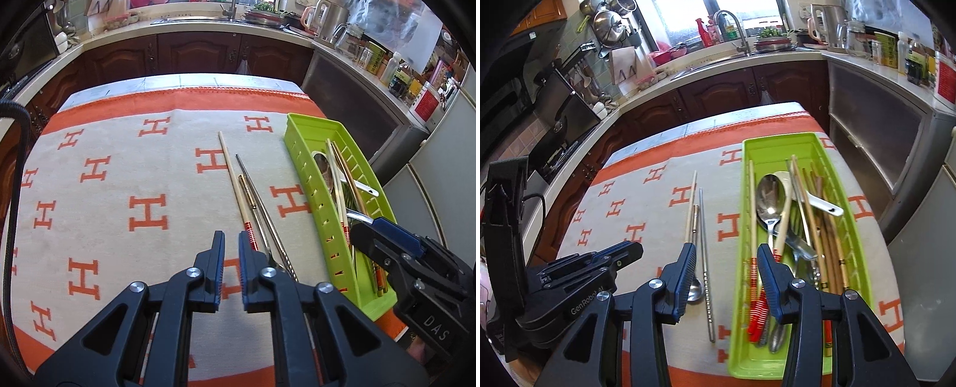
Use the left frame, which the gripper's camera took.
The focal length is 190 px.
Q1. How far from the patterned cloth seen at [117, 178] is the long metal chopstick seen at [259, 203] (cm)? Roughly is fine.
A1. roughly 19 cm

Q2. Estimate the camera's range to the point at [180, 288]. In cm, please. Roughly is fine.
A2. Its depth is about 7 cm.

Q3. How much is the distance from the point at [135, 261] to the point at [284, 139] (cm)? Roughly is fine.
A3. approx 27 cm

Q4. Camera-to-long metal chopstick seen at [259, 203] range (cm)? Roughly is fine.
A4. Estimated at 22 cm.

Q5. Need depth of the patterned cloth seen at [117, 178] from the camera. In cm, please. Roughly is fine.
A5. Approximately 20 cm.

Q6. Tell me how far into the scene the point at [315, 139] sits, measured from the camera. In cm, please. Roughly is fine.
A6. Close to 30 cm.

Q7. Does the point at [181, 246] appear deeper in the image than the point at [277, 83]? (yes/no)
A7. no

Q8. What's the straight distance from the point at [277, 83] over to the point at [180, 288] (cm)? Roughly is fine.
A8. Approximately 52 cm.

